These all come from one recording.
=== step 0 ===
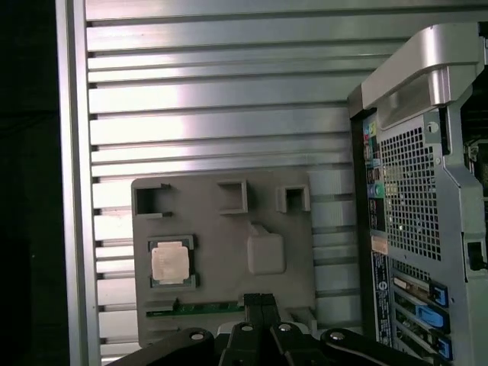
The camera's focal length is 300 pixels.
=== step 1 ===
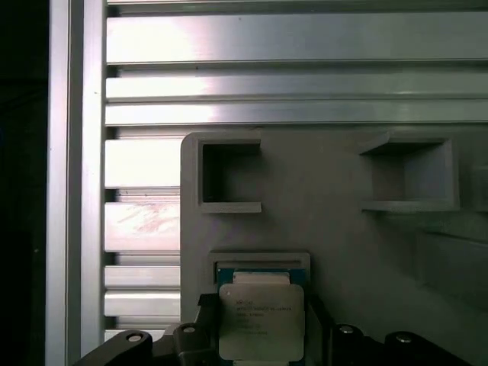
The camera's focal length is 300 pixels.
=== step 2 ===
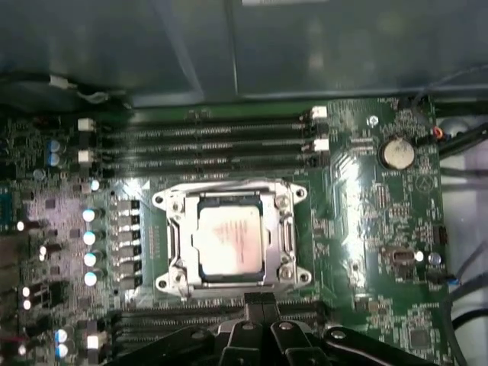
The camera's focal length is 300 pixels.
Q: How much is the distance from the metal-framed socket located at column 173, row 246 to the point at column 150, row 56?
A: 11.6 cm
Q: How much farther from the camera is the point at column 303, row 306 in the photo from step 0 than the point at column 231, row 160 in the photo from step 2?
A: 16.8 cm
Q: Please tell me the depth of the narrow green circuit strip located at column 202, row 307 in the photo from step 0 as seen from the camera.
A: 35.5 cm
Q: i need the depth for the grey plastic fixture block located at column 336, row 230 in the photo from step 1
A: 18.1 cm
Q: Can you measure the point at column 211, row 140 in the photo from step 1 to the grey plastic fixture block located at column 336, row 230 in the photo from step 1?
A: 9.2 cm
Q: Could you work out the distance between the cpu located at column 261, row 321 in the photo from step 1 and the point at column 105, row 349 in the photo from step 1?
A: 7.5 cm
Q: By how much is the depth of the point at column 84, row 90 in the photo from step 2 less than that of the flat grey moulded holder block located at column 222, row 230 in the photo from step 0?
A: 19.3 cm
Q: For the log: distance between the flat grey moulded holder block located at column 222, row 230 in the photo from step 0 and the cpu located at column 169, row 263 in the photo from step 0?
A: 7.3 cm
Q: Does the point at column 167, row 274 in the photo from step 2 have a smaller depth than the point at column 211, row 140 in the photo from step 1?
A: no
